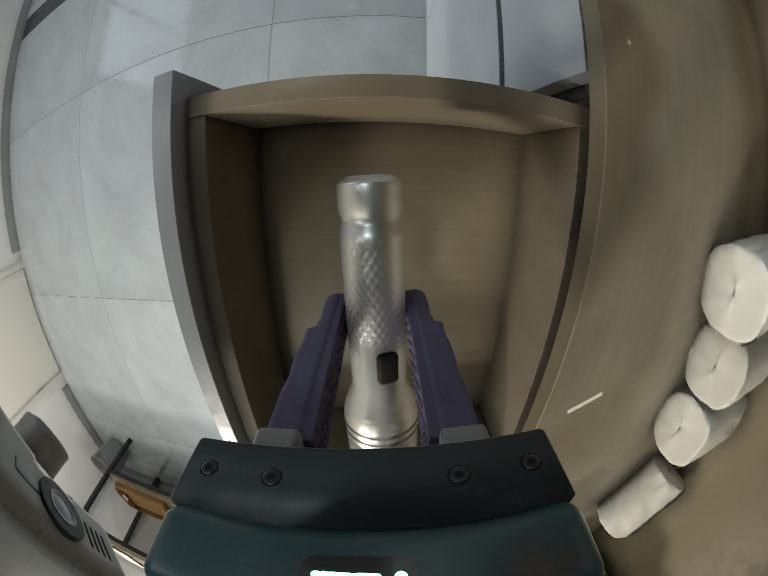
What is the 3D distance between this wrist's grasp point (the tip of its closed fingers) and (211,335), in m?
0.15

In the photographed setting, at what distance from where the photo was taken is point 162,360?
46.37 inches

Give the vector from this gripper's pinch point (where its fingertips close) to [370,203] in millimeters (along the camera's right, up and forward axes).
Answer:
(-1, 44, -47)

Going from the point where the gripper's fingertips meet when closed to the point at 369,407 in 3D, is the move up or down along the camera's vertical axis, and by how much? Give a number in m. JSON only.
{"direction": "down", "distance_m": 0.053}

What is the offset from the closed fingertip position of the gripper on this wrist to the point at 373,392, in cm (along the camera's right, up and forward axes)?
(-0.1, -4.4, -1.7)

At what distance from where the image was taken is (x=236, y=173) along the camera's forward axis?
22.0 centimetres

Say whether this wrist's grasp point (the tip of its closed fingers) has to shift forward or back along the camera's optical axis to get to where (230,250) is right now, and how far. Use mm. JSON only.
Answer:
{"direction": "forward", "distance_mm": 54}

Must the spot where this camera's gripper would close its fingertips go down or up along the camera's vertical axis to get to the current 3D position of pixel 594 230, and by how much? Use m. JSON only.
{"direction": "up", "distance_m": 0.045}

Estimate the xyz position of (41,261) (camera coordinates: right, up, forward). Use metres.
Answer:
(-1.995, 0.154, 0.959)

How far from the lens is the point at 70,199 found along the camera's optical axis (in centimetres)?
85.7

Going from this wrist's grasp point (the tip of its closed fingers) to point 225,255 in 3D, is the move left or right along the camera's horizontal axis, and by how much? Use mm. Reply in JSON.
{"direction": "left", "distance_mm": 118}

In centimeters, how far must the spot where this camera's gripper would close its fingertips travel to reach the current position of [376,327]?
3.0

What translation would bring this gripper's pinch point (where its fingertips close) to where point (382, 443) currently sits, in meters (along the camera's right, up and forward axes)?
(0.003, -0.077, -0.013)

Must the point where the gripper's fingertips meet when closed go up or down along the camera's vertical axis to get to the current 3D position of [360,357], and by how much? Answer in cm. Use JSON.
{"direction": "down", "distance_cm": 2.4}

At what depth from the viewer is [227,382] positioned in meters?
0.24

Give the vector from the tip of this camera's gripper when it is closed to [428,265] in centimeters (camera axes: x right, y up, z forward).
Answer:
(4.9, 3.2, 13.9)

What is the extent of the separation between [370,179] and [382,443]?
5.32 inches

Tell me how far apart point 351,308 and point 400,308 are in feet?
0.07

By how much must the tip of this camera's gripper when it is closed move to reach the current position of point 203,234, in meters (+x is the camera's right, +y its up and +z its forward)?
(-0.125, 0.048, 0.023)

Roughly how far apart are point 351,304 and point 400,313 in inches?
0.92
